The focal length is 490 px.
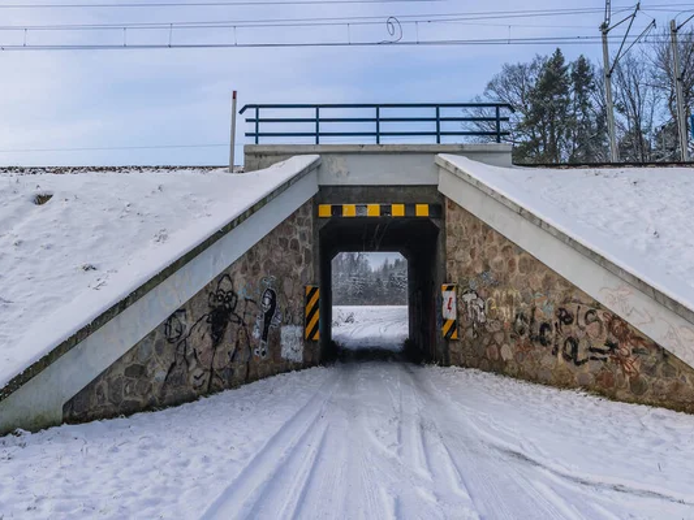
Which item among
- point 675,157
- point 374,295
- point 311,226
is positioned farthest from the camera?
point 374,295

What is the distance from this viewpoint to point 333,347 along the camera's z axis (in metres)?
18.7

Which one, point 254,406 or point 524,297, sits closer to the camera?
point 254,406

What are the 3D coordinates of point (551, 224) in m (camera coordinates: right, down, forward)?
(3.72, -0.65, 8.85)

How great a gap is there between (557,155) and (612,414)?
95.2ft

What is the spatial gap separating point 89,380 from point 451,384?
6490 millimetres

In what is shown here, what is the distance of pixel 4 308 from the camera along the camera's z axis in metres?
6.28

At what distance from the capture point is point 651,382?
7080 millimetres

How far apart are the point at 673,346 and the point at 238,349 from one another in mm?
6846

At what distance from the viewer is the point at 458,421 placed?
672cm

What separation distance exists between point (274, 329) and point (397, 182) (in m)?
5.28

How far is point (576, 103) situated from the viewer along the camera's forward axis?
111 ft

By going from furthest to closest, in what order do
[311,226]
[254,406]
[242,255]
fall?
1. [311,226]
2. [242,255]
3. [254,406]

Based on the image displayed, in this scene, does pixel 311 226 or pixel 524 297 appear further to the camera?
pixel 311 226

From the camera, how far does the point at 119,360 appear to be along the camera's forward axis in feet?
20.8

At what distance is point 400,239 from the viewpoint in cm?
1759

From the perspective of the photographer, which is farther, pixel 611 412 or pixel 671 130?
pixel 671 130

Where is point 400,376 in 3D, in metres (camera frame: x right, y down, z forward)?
(1.20, 2.63, 10.98)

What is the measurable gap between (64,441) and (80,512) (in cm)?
188

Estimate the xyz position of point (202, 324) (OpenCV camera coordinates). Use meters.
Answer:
(-2.34, 1.04, 7.89)

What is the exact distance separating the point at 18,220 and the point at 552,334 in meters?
9.62

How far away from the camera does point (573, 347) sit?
8362mm

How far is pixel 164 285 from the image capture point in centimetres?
718
